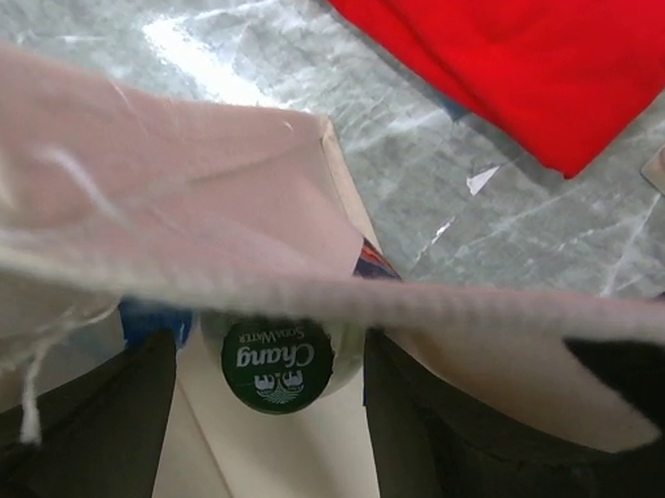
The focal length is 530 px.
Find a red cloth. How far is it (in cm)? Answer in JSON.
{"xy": [557, 51], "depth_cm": 22.9}
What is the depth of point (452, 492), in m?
0.07
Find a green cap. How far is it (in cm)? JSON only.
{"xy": [276, 361], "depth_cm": 12.7}
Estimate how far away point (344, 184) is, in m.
0.28
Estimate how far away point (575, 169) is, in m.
0.25
